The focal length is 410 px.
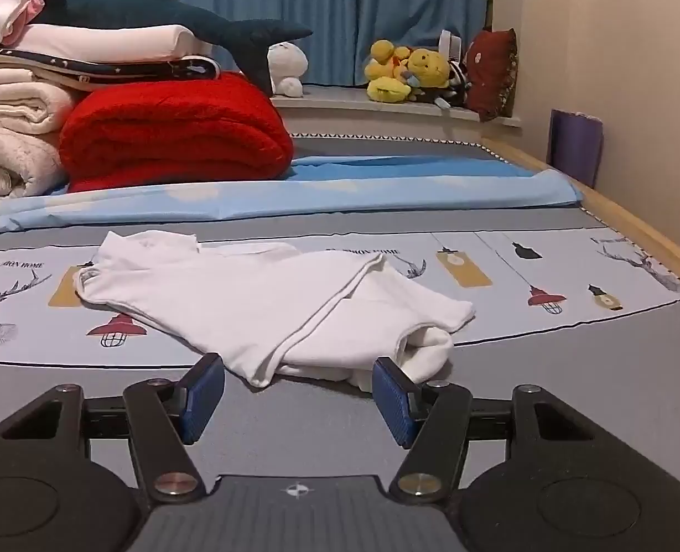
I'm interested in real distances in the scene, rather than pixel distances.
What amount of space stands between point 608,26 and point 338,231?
1.407 meters

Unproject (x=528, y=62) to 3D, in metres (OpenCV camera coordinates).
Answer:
(0.787, -0.851, 1.397)

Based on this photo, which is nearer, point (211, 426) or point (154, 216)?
point (211, 426)

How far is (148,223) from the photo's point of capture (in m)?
0.757

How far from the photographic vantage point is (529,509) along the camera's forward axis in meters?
0.050

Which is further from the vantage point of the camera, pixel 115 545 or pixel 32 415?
pixel 32 415

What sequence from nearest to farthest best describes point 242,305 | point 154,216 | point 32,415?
point 32,415 → point 242,305 → point 154,216

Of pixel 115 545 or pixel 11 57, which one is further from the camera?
pixel 11 57

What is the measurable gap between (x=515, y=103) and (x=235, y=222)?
4.461ft

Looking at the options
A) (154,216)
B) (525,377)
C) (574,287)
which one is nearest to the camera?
(525,377)

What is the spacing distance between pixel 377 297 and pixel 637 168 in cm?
128.6

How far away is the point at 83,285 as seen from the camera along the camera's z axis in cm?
51.4

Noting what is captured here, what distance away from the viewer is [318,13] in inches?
70.80

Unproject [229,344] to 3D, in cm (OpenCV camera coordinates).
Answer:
(-12.1, 7.6, 44.1)

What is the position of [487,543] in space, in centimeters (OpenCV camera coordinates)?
(2.1, 3.6, 4.4)

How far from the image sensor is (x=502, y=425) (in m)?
0.082

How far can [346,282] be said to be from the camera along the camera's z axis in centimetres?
53.3

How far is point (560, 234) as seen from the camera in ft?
2.765

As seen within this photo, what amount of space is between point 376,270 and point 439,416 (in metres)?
0.506

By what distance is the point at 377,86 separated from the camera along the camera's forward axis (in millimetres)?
1423

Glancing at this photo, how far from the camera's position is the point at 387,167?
3.762 feet

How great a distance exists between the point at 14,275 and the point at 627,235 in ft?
4.352

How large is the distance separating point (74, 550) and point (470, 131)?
1754 mm
